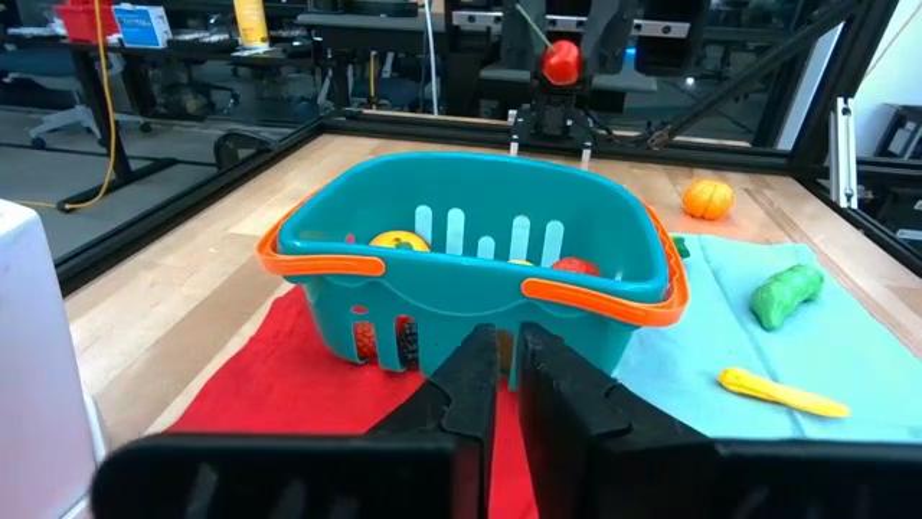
**Question:** Could you tell me the side and height adjustment to line the gripper up with the red cloth seen at [285, 389]?
1: 12 centimetres to the left; 11 centimetres down
2: 12 centimetres to the right; 11 centimetres up
3: 12 centimetres to the right; 11 centimetres down
4: 12 centimetres to the left; 11 centimetres up
**Answer:** 1: 12 centimetres to the left; 11 centimetres down

**Question:** How far past the fingertips, in the pointing direction, is the red cloth seen at [285, 389]?
1: 14 centimetres
2: 21 centimetres
**Answer:** 1: 14 centimetres

